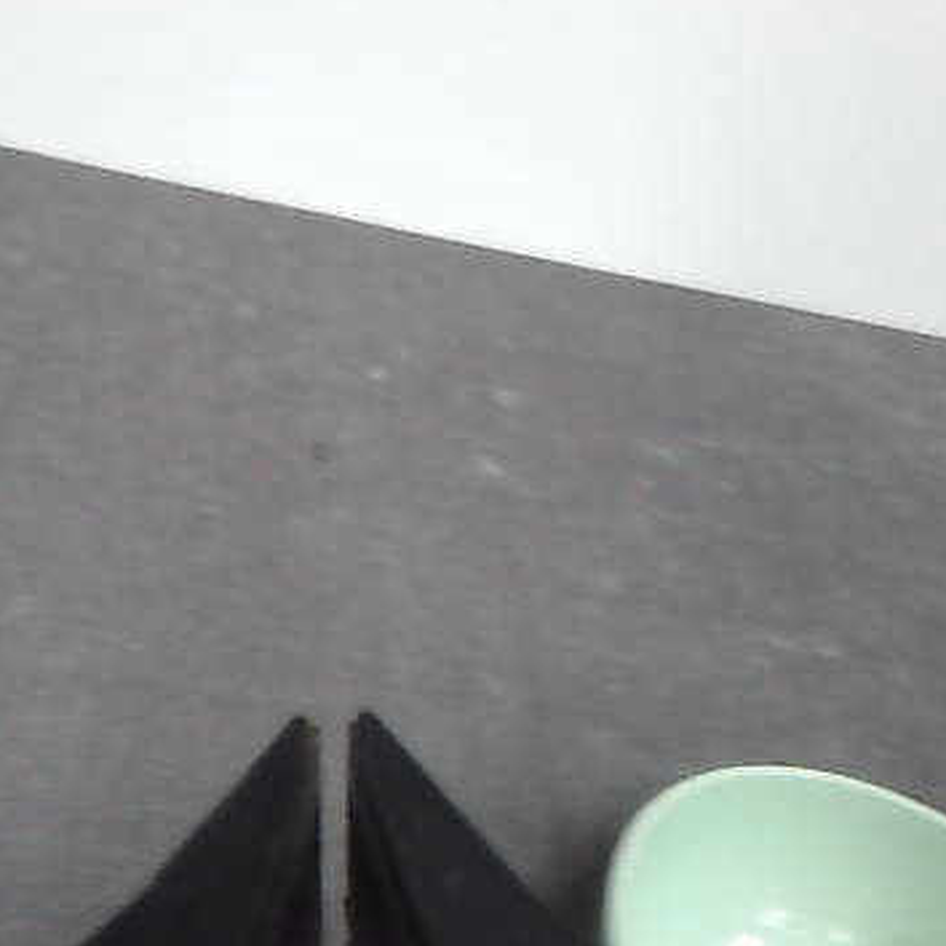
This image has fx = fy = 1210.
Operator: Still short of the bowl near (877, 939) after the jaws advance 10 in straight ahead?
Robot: nope
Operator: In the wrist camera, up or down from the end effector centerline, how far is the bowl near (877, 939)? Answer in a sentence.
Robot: In the wrist camera image, the vertical offset of the bowl near (877, 939) from the gripper's pointing line is 6.3 in down.
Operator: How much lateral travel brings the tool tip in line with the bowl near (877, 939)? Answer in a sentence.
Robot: The lateral shift required before the jaws line up with the bowl near (877, 939) is 5.6 in right.
